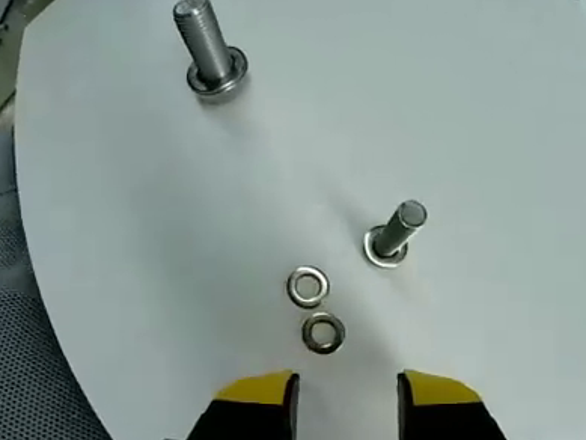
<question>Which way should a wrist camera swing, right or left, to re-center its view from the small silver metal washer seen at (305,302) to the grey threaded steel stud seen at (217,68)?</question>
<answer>left</answer>
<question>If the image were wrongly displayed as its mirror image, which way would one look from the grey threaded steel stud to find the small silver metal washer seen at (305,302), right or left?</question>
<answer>left</answer>
